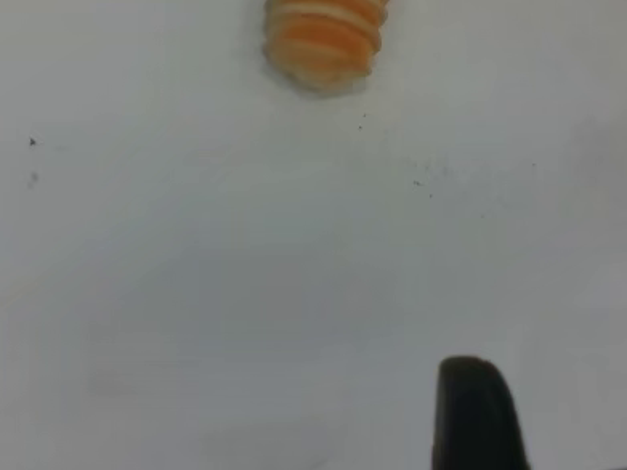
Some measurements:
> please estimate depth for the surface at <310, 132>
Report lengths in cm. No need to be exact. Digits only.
50
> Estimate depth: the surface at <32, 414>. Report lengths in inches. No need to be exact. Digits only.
17
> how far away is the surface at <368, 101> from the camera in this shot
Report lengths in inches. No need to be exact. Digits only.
20
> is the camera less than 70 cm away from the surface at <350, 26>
Yes.
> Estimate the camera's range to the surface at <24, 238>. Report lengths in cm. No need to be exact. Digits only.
47
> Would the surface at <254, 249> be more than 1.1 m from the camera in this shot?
No.
